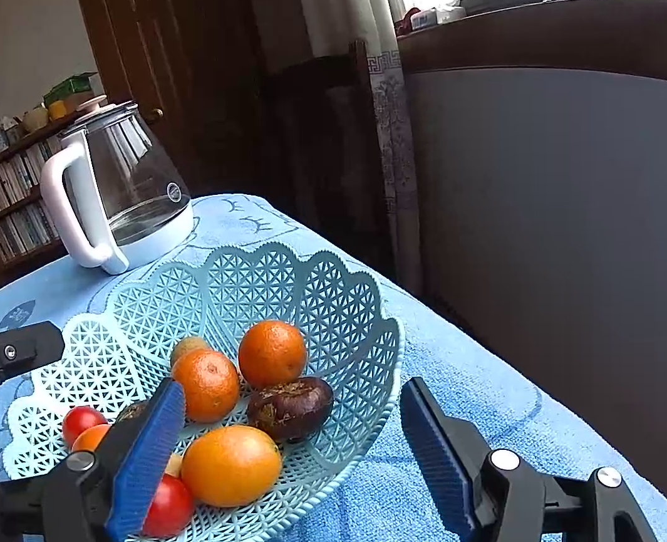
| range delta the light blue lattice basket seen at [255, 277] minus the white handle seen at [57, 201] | -4.5 centimeters |
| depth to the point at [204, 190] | 182.0 centimeters |
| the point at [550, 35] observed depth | 46.2 centimeters |
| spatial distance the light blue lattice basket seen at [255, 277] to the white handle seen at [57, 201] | 23.1 centimeters |
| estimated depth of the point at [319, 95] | 110.2 centimeters |
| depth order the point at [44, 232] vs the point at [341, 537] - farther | the point at [44, 232] |
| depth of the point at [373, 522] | 13.3 centimeters |
